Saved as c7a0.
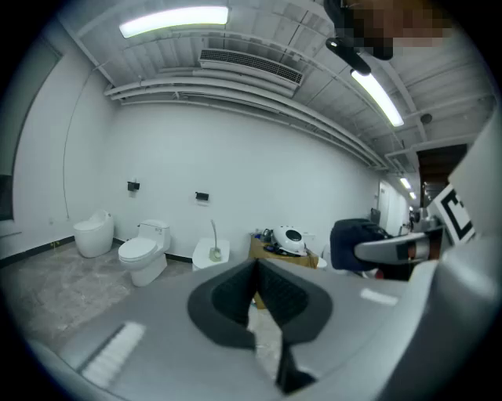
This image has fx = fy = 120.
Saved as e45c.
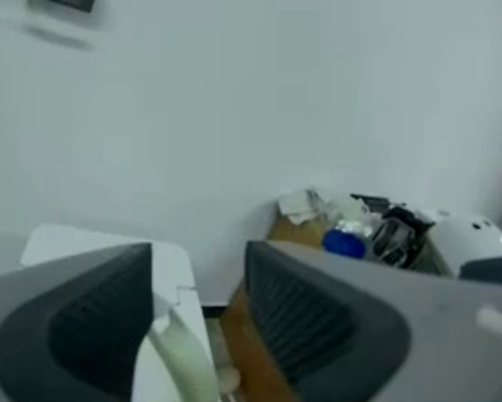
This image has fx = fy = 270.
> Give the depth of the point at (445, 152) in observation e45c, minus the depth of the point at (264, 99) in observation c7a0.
-0.20 meters
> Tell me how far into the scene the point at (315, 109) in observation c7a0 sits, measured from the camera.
approx. 1.65 meters
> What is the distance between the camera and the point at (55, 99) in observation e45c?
approx. 0.50 meters
